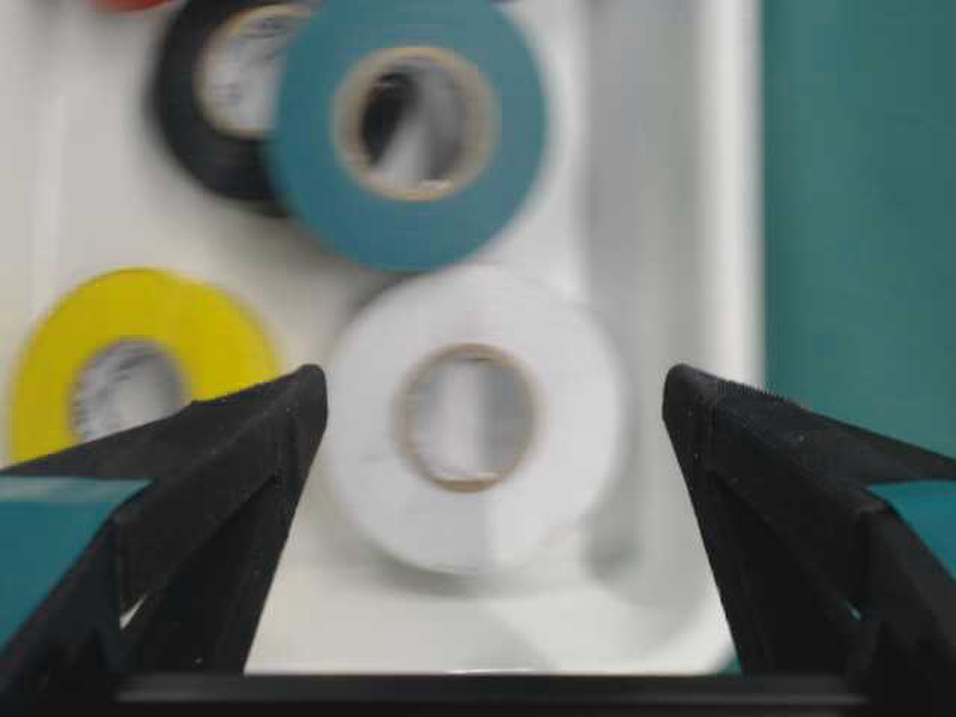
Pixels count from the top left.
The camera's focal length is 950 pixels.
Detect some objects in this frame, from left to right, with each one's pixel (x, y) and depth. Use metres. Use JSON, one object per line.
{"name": "yellow tape roll", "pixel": [212, 347], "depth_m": 0.236}
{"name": "black tape roll", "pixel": [230, 165], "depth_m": 0.250}
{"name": "teal tape roll", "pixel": [345, 44], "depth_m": 0.222}
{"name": "white tape roll", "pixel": [477, 413], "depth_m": 0.248}
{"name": "white plastic tray", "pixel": [644, 214], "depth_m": 0.240}

